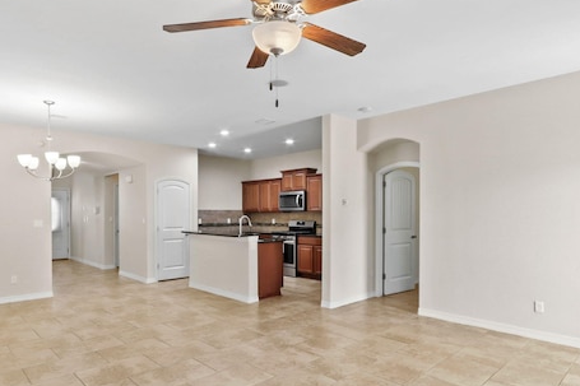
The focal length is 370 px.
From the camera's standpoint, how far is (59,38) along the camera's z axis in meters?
2.89

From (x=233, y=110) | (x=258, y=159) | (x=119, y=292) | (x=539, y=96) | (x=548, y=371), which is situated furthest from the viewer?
(x=258, y=159)

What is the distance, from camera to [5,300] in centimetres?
539

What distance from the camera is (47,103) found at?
4.50 m

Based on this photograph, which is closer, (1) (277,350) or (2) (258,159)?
(1) (277,350)

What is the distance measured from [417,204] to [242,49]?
4.69 meters

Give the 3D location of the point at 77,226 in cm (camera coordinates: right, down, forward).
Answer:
(-600, 94, 1017)

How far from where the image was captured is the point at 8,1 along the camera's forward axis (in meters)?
2.38

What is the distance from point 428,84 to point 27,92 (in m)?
4.43

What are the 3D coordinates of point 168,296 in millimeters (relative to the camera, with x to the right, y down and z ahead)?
(-1993, 1697, 5927)

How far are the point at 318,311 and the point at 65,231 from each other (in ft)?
28.7

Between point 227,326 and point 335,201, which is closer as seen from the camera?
point 227,326

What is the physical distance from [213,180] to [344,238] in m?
4.95

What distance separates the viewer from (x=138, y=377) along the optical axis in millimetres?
2977

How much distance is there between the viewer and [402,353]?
141 inches

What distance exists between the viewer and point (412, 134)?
512cm

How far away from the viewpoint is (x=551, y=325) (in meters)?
3.95

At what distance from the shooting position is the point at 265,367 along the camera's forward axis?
10.5 feet

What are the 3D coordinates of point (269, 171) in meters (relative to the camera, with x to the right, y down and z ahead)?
(-0.54, -0.54, 9.56)

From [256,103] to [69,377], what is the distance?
3.54 metres

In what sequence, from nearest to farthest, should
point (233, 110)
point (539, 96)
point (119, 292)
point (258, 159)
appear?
1. point (539, 96)
2. point (233, 110)
3. point (119, 292)
4. point (258, 159)

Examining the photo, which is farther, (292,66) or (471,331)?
(471,331)

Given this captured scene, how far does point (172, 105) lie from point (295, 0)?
10.1ft
